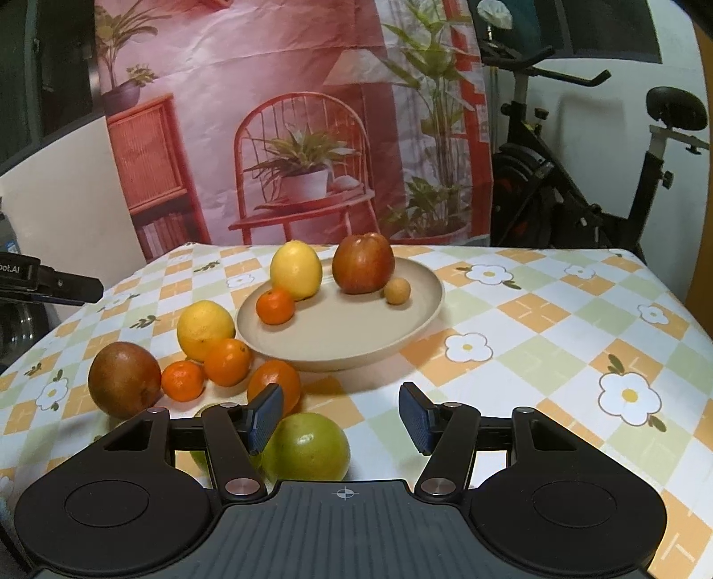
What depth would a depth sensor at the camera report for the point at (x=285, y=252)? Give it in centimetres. 34.2 centimeters or so.
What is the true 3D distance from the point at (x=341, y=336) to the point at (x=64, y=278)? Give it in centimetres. 23.2 centimeters
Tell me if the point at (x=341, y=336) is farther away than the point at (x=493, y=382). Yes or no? yes
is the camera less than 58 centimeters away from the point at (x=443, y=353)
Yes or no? yes
